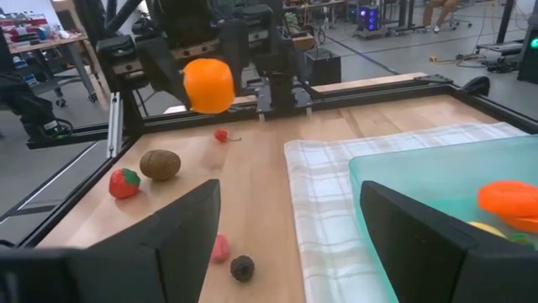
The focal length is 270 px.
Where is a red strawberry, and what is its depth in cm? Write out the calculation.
Position in the image: (123, 184)
Opposite edges: (124, 168), (124, 198)
Size in pixels = 198 − 168 = 30 px
Actual size ≈ 4.5 cm
Depth = focal length × actual size ÷ size in pixels = 270 × 4.5 ÷ 30 = 40.5 cm
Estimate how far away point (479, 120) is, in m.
0.472
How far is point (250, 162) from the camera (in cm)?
46.5
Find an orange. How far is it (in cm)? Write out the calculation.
Position in the image: (208, 79)
Opposite edges: (208, 58), (208, 113)
Size in pixels = 113 − 58 = 55 px
Actual size ≈ 5.2 cm
Depth = focal length × actual size ÷ size in pixels = 270 × 5.2 ÷ 55 = 25.5 cm
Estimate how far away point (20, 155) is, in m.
2.852
